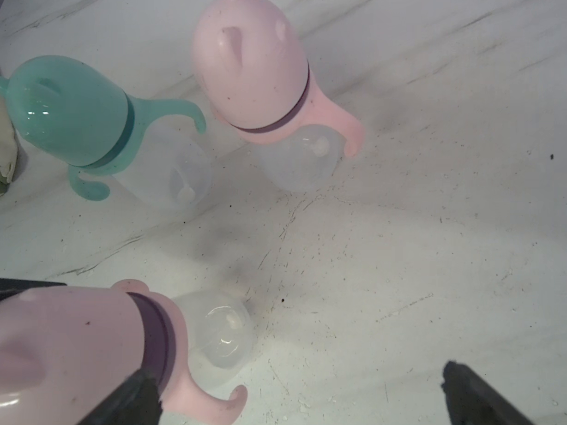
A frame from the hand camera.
The depth at the point at (423, 5) is 338mm.
When the point at (424, 377) and the point at (149, 270) are compared by camera distance, the farther is the point at (149, 270).
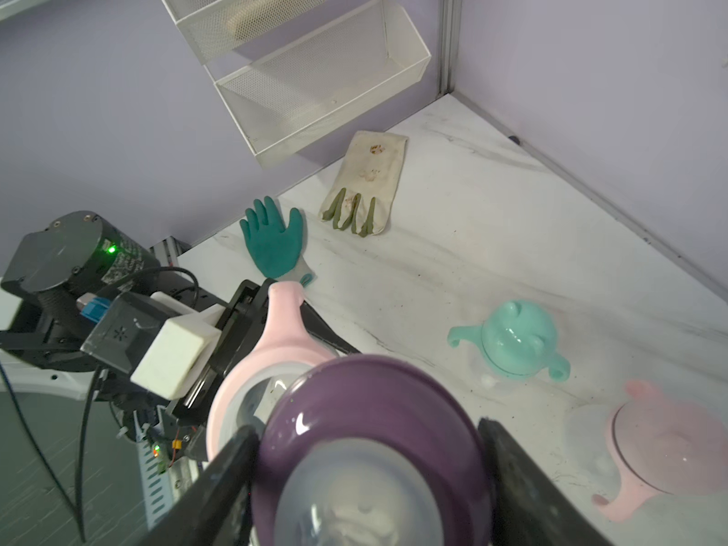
The depth at the point at (573, 71) is 482mm.
When the point at (424, 216) and the point at (456, 437) are compared by camera distance, the farther is the point at (424, 216).
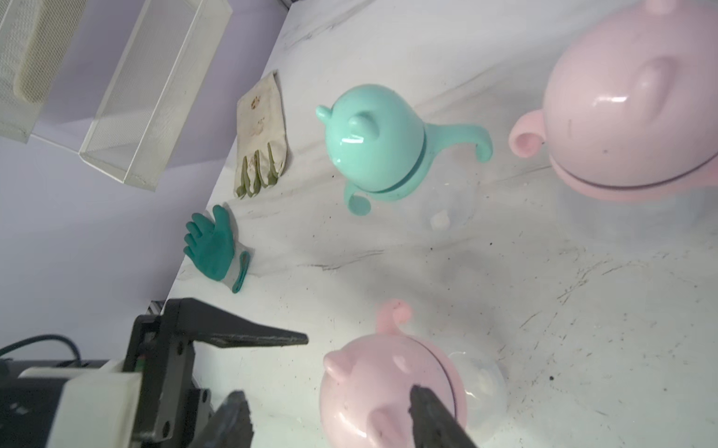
The depth at the point at (582, 345) is 263mm.
When the point at (616, 53) and the point at (144, 105) are compared by camera distance, the farther is the point at (144, 105).
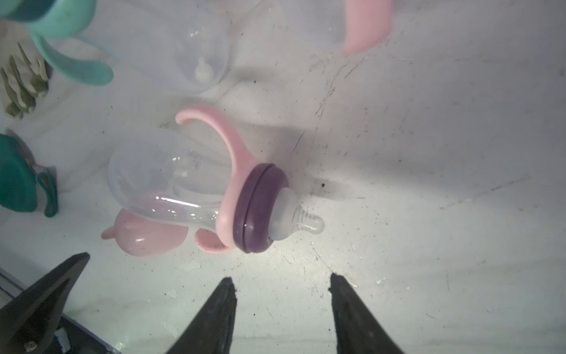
The depth at the point at (371, 102) is 163mm.
When the point at (358, 34) and the point at (423, 71) are compared by camera distance, the farther is the point at (423, 71).
